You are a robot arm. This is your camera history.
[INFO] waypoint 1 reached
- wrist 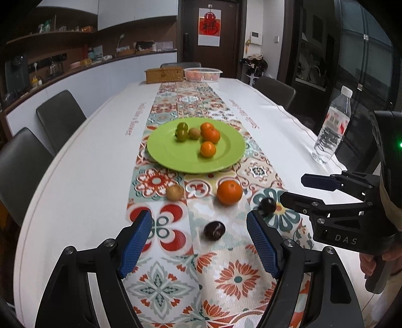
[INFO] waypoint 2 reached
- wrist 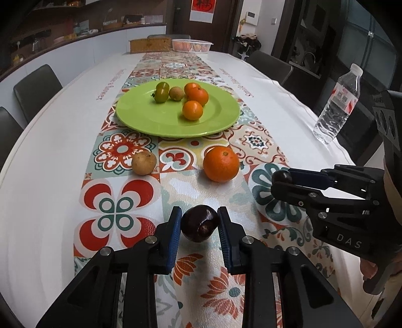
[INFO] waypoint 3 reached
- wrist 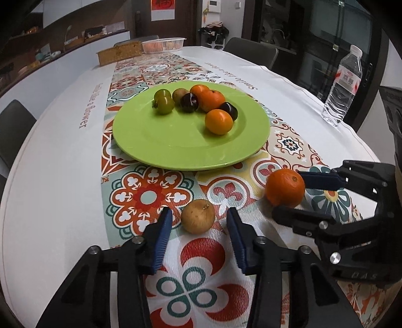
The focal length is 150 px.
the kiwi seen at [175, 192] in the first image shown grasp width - 30 millimeters
